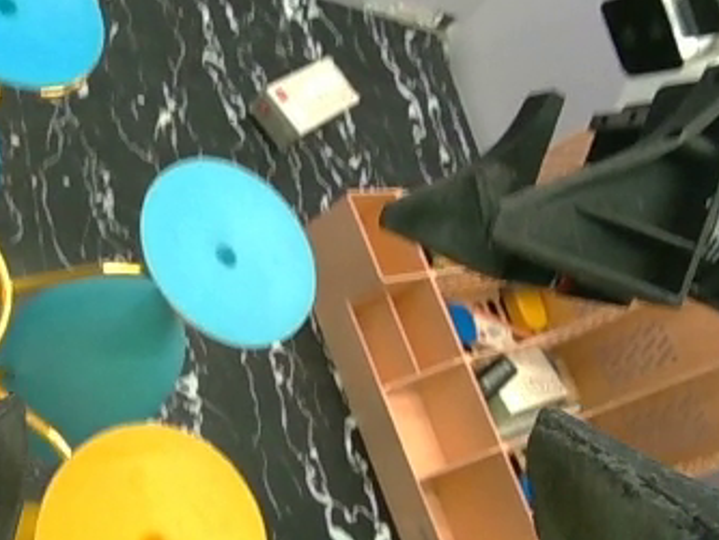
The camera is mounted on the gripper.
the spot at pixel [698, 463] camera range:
0.821m
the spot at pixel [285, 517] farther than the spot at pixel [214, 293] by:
0.346m
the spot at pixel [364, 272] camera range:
0.711m
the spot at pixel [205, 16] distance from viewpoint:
0.840m
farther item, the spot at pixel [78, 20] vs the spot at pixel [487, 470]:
the spot at pixel [487, 470]
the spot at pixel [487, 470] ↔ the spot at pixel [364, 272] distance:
0.194m
